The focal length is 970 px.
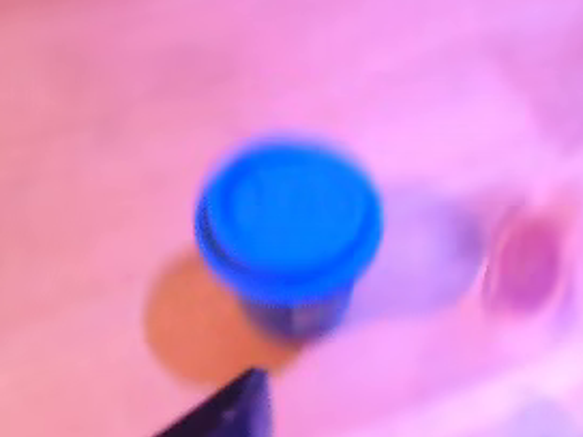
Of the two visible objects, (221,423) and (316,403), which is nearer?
(221,423)

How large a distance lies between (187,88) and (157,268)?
54 millimetres

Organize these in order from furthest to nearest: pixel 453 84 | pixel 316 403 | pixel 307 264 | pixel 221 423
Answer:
pixel 453 84 → pixel 316 403 → pixel 307 264 → pixel 221 423

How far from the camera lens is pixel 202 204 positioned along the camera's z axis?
19.6cm

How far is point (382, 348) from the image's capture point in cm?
22.1

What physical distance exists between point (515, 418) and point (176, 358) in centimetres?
7.7

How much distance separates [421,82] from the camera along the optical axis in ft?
0.854

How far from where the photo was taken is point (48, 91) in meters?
0.264

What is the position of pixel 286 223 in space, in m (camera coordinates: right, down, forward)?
(-0.001, 0.001, 0.190)

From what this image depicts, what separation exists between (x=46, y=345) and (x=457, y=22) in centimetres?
13.9

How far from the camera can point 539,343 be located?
0.219 m

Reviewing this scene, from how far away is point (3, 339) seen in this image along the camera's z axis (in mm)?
228

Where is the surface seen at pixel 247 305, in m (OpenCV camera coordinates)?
(-0.010, 0.019, 0.219)

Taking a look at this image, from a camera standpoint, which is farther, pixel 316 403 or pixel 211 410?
pixel 316 403

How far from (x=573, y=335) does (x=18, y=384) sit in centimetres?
12.4

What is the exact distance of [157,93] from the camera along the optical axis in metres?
0.263

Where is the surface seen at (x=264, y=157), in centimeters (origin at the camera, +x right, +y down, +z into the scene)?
(-0.5, -1.2, 19.8)

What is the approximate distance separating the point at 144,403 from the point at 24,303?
0.127 ft

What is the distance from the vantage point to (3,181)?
251 mm

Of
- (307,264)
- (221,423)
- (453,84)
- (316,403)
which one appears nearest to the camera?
(221,423)

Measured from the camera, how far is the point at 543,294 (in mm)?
225

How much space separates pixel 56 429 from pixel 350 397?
0.205 ft

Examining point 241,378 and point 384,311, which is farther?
point 384,311
